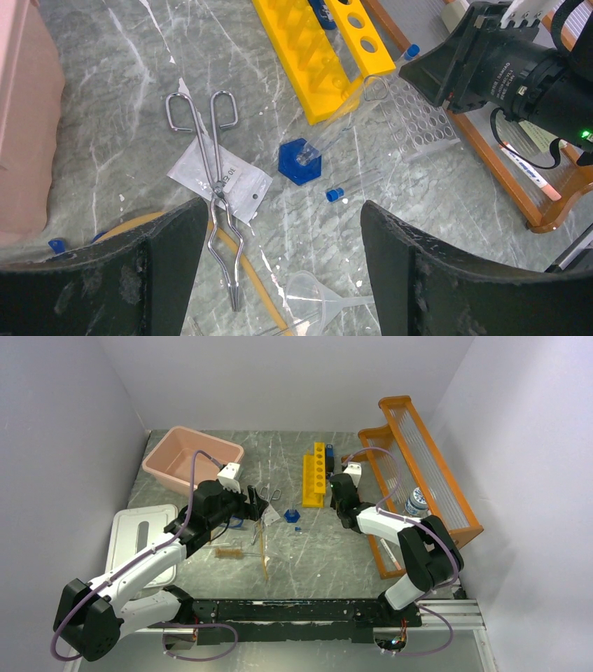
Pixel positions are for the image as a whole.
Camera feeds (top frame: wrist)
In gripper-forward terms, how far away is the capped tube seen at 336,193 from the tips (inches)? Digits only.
4.7
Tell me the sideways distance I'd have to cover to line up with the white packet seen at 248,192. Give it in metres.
0.046 left
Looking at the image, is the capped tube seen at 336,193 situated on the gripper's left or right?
right
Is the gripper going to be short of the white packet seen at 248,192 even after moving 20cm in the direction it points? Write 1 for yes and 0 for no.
0
